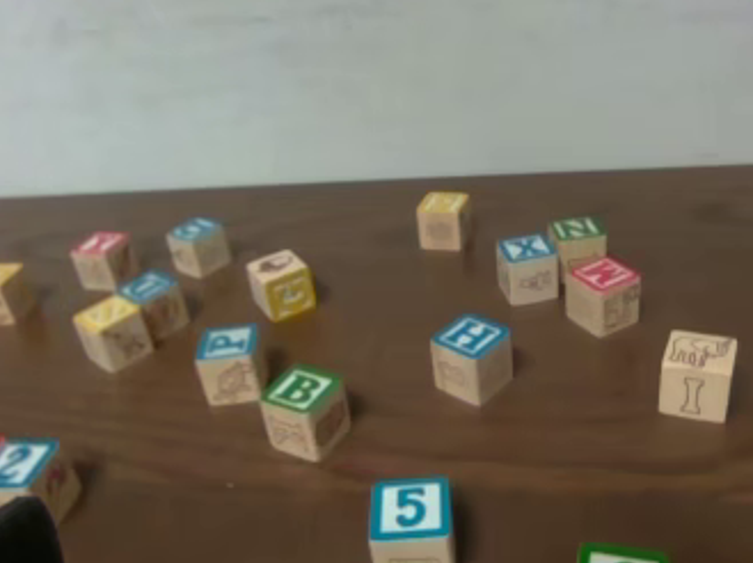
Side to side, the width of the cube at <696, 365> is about 29 millimeters.
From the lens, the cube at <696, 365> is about 331 millimeters away.
